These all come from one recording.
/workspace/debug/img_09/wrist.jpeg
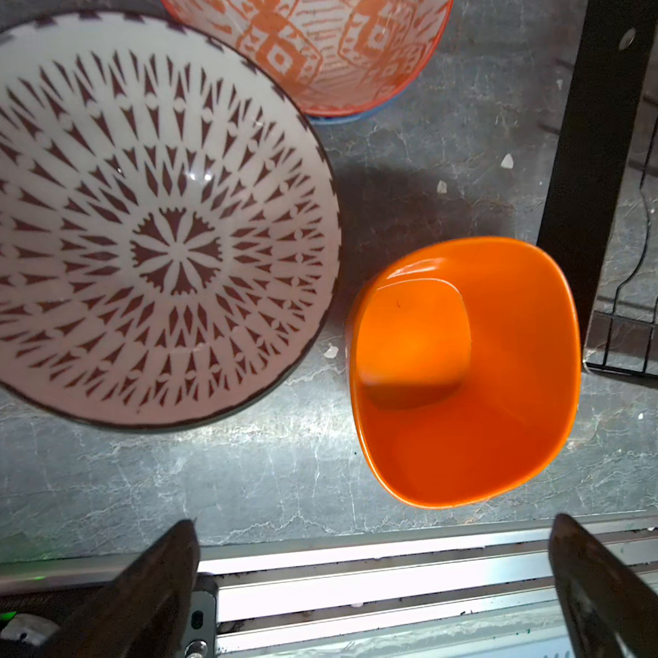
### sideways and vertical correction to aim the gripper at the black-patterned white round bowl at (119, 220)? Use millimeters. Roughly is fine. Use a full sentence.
To aim the arm at the black-patterned white round bowl at (119, 220), jog it 96 millimeters left and 58 millimeters up.

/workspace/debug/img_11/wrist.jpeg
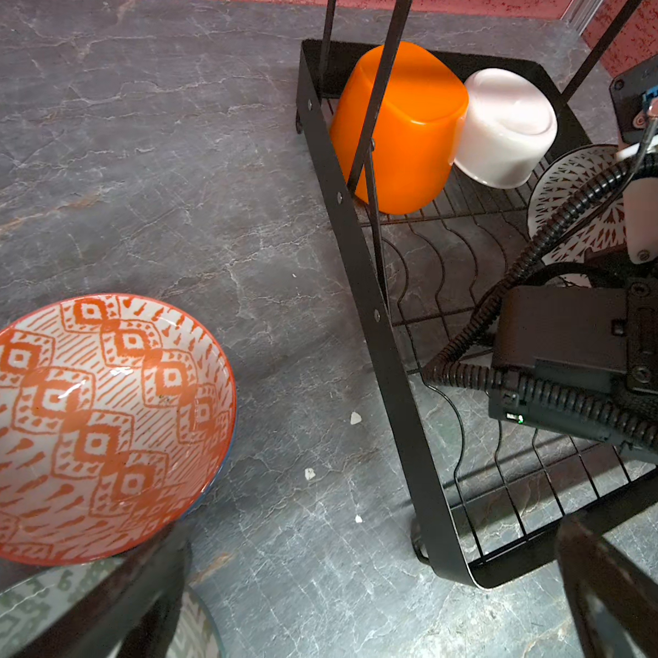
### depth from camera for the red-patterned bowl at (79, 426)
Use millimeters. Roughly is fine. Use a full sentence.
The z-distance from the camera to the red-patterned bowl at (79, 426) is 205 millimeters.

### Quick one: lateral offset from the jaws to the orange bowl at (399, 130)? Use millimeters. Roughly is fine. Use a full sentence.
The TCP must translate sideways to align with the orange bowl at (399, 130), by 22 millimeters right.

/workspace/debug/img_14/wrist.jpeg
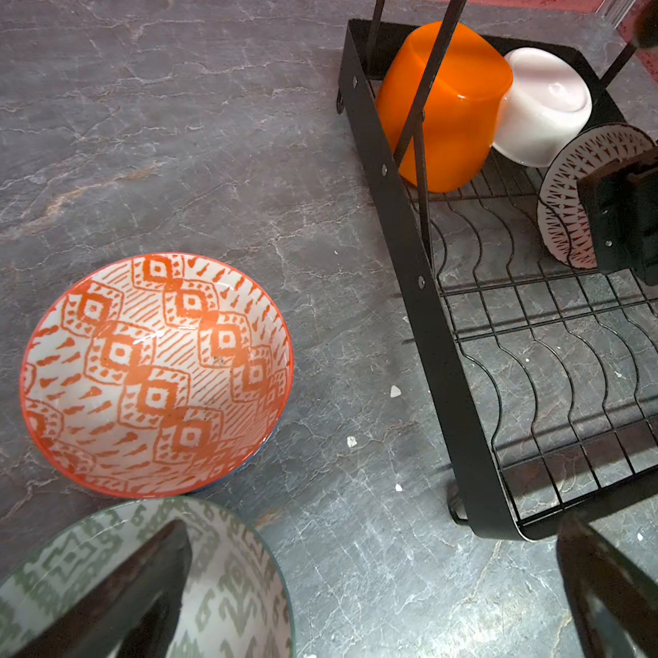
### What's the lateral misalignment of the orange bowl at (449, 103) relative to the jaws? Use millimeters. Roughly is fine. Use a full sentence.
Compared with the fingertips, the orange bowl at (449, 103) sits off to the side by 60 millimeters right.

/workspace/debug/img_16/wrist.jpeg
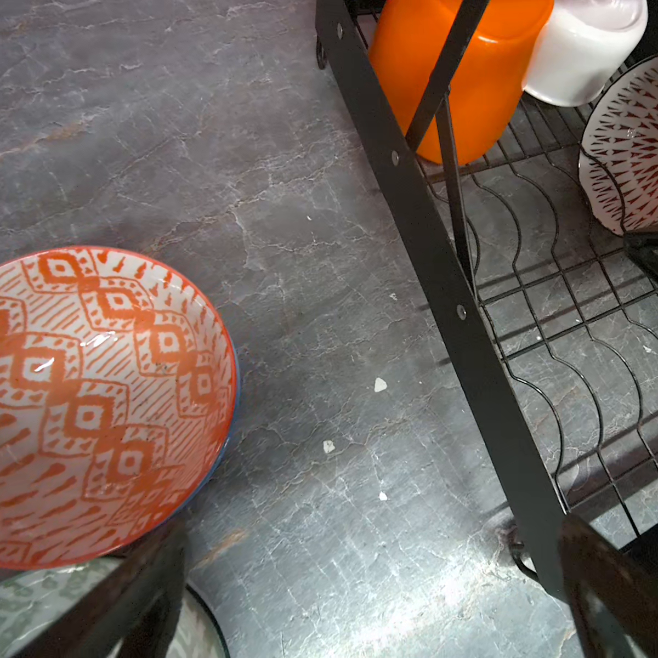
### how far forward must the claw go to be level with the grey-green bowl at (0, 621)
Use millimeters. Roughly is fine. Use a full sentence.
For the fingertips to be even with the grey-green bowl at (0, 621), the arm must advance 15 millimeters.

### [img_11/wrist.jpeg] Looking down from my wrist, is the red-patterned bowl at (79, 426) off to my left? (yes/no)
yes

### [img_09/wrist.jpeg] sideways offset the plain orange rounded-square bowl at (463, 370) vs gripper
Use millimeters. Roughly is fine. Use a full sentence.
I need to move sideways to line up with the plain orange rounded-square bowl at (463, 370), and the move is 62 millimeters right.

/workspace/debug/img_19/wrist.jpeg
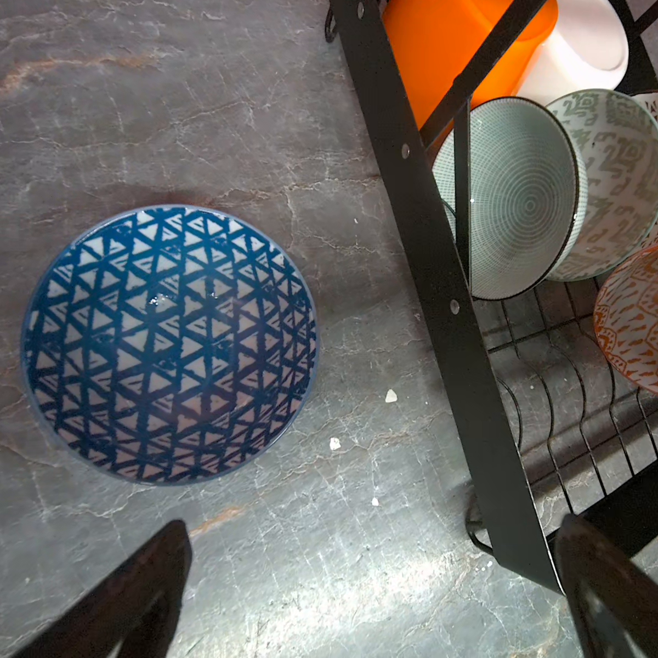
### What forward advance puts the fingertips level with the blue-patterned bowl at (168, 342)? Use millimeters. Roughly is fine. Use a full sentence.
The forward distance from the fingertips along the approach axis to the blue-patterned bowl at (168, 342) is 117 millimeters.

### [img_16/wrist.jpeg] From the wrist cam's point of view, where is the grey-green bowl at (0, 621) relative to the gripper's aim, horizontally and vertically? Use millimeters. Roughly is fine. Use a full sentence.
To face the grey-green bowl at (0, 621) head-on, the hand should translate 134 millimeters left and 61 millimeters down.

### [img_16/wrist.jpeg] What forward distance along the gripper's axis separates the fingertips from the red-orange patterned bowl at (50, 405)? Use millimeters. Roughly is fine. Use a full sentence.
Measured along the approach axis, the fingertips are short of the red-orange patterned bowl at (50, 405) by 84 millimeters.

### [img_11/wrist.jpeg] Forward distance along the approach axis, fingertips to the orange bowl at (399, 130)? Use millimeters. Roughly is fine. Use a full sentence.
Counting only the direction the gripper points, the orange bowl at (399, 130) is ahead of the jaw tips by 242 millimeters.

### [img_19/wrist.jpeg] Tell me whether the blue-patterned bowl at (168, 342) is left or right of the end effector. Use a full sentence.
Compared with the jaws, the blue-patterned bowl at (168, 342) is off to the left.

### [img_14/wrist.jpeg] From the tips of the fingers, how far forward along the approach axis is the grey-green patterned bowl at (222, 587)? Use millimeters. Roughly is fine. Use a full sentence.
Measured along the approach axis, the fingertips are short of the grey-green patterned bowl at (222, 587) by 48 millimeters.

